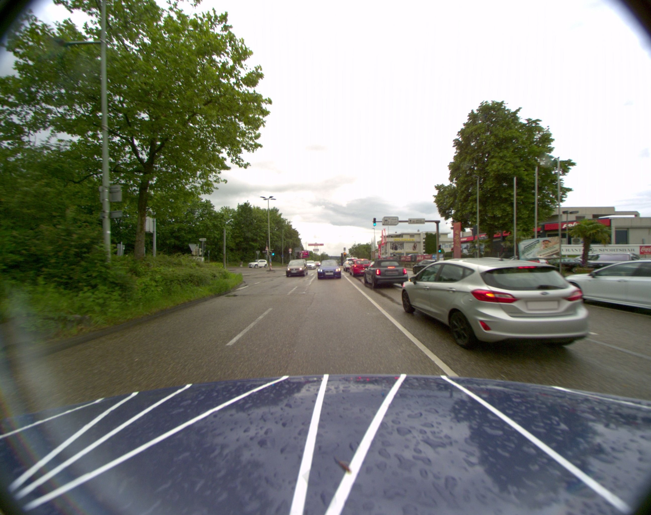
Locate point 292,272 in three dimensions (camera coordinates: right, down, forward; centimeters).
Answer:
(-311, 114, 2088)

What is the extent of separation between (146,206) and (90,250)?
197 inches

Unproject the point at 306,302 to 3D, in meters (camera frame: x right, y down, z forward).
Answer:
(-0.79, 1.63, 8.88)

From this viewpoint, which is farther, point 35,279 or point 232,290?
point 232,290

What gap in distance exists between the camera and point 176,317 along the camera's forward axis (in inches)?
283

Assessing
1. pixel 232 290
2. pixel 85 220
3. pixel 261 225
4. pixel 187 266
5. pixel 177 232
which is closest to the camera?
pixel 85 220

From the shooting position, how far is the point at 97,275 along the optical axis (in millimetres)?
5760

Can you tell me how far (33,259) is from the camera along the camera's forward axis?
525 centimetres

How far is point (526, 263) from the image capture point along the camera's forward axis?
19.4 meters

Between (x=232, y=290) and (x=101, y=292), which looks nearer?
(x=101, y=292)

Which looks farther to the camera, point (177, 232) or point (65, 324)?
point (177, 232)

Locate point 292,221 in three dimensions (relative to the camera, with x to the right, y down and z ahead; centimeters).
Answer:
(-1174, -1295, 7750)

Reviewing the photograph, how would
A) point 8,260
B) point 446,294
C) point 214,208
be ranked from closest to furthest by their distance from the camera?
point 446,294 < point 8,260 < point 214,208

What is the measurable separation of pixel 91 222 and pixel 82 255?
199cm

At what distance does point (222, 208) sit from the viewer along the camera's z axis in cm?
5556

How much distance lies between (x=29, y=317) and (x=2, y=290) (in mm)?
686

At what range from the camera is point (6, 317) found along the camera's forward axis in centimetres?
407

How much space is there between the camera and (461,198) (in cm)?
2543

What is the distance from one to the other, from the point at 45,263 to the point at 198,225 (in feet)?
135

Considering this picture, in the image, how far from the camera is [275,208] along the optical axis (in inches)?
2911

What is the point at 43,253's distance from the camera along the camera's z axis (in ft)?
17.6

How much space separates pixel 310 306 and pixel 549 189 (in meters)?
26.5

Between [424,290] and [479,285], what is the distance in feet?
5.59
